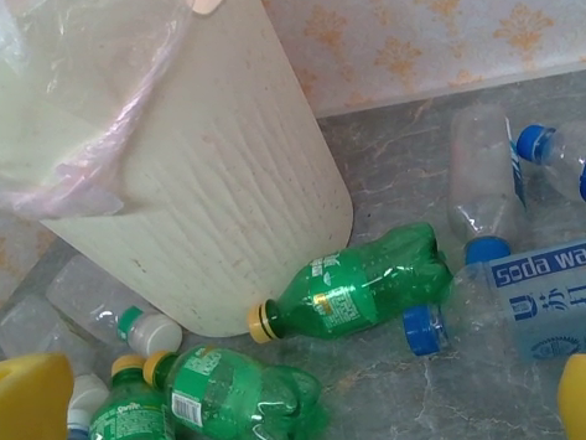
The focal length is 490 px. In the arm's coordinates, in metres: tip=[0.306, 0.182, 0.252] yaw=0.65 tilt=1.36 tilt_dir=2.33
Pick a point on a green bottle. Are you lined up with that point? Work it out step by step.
Green bottle: at (348, 280)
Where the gripper would land, going straight down: below the picture
Error right in the picture ≈ -0.059 m
Error up in the picture ≈ 0.179 m
Picture right, in the arm's axes = (cos(yaw), sin(yaw)) = (cos(0.65), sin(0.65)) = (0.796, 0.605)
Picture up, in the arm's axes = (-sin(yaw), cos(yaw)) = (-0.605, 0.796)
Move = error right × picture right + error up × picture up = -0.059 × (0.796, 0.605) + 0.179 × (-0.605, 0.796) = (-0.155, 0.107) m
Goal = tip + move = (0.306, 0.182) + (-0.155, 0.107) = (0.151, 0.289) m
Distance to move = √((-0.155)² + 0.107²) = 0.188 m
Lined up (within 0.02 m)? 0.188 ≥ 0.02, so no
